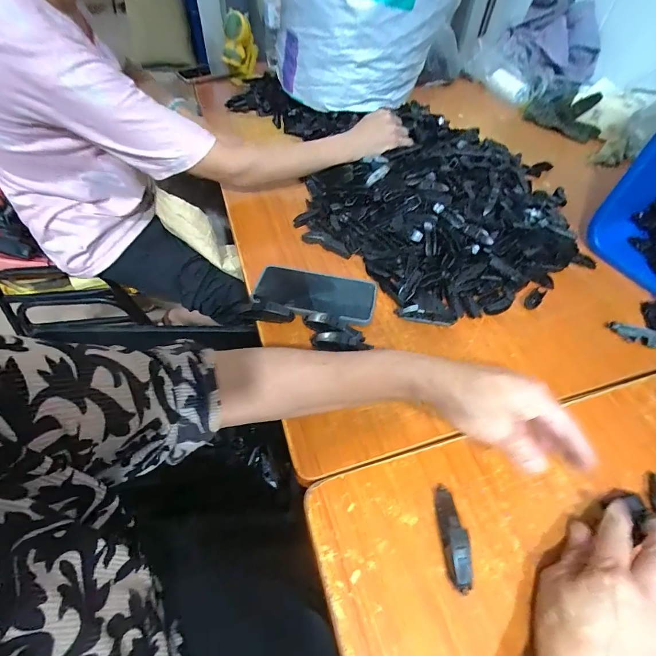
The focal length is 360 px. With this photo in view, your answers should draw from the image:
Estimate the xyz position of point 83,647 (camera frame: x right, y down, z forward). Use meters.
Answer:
(-0.141, 0.185, 0.206)

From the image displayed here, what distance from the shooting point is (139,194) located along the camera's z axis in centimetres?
68.5

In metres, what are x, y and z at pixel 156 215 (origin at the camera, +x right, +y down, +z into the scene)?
(-0.358, -0.234, 0.745)

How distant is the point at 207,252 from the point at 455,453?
61.1cm

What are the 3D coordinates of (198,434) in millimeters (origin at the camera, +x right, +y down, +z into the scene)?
(-111, 91, 307)

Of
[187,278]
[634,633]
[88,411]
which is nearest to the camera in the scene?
[88,411]

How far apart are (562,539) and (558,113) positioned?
1026 millimetres

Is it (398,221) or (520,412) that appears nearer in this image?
(520,412)

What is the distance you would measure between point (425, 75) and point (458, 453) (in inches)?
43.45

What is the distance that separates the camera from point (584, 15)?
3.139ft

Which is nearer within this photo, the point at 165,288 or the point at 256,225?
the point at 256,225

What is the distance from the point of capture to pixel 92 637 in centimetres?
21.2

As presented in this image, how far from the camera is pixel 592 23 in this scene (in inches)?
37.62

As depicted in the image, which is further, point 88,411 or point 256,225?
point 256,225

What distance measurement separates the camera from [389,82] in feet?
2.335

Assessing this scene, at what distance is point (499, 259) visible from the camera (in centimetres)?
52.3

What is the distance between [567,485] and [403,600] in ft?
0.658

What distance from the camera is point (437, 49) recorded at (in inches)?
38.70

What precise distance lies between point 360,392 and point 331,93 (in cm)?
66.2

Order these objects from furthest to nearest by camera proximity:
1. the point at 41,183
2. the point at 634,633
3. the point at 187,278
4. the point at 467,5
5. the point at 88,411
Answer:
the point at 467,5 → the point at 187,278 → the point at 41,183 → the point at 634,633 → the point at 88,411

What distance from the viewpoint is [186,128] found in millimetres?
534

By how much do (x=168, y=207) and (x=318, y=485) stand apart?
61.9cm

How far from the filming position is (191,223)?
2.370ft
